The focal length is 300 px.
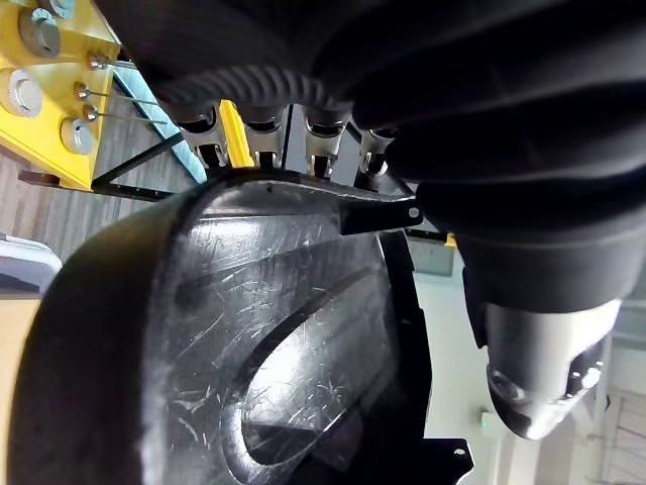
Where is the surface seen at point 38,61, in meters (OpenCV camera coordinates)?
(-0.639, -0.423, 0.661)

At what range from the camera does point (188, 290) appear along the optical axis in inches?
4.29

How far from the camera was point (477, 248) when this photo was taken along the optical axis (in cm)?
6.7

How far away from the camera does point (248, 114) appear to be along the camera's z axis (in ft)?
0.367

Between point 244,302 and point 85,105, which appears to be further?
point 85,105

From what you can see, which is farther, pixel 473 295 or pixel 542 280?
pixel 473 295

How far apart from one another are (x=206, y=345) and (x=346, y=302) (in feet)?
0.306

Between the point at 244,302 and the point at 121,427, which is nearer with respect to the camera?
the point at 121,427

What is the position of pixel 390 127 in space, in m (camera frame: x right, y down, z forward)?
(0.014, -0.028, 0.068)

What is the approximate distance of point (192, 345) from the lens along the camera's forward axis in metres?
0.110

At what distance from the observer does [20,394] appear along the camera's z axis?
0.220 ft

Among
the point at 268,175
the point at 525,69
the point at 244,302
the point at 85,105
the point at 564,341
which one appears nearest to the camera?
the point at 525,69

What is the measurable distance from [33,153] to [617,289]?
1.002 m

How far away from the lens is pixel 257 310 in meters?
0.136

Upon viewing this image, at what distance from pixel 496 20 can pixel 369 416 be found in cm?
21.9

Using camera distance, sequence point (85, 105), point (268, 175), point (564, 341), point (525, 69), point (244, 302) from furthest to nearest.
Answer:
point (85, 105) > point (244, 302) > point (268, 175) > point (564, 341) > point (525, 69)

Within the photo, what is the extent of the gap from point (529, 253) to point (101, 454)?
0.304 ft

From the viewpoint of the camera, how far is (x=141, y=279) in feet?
0.220

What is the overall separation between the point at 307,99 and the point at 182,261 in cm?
5.7

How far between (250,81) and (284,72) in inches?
0.44

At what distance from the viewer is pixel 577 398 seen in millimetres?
100

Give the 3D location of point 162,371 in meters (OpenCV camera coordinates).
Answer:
(-0.037, 0.026, 0.068)

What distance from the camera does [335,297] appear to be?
177 millimetres
